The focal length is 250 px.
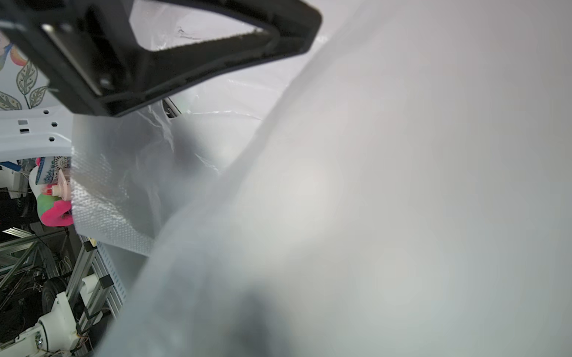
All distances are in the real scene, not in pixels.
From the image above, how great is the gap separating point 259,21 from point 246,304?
0.645ft

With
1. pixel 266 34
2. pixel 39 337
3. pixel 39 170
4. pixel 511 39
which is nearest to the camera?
pixel 266 34

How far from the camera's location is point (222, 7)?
0.059 meters

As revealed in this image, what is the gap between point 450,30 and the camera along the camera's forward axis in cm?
24.0

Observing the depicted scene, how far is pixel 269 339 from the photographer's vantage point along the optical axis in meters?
0.070

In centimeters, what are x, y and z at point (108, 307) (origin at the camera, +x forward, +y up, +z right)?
(68.1, -34.3, -51.1)

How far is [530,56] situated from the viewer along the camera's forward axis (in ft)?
0.727

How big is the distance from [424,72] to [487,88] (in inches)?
2.00

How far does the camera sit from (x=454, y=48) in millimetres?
241

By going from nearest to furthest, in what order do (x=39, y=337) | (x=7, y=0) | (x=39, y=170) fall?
1. (x=7, y=0)
2. (x=39, y=170)
3. (x=39, y=337)

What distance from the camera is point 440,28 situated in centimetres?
24.4

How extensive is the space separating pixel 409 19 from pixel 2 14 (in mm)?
300

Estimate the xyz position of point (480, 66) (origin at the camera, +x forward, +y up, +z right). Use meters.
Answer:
(0.235, 0.094, 0.170)

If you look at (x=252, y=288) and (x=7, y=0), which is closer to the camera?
(x=7, y=0)

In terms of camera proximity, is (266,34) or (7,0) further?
(266,34)

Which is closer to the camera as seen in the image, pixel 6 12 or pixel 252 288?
pixel 6 12

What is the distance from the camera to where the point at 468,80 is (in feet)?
0.786

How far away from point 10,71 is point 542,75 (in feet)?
2.438

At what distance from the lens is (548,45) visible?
216 mm

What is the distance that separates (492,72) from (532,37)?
32 millimetres

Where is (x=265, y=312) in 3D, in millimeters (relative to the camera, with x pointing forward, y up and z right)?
(80, -38, -7)
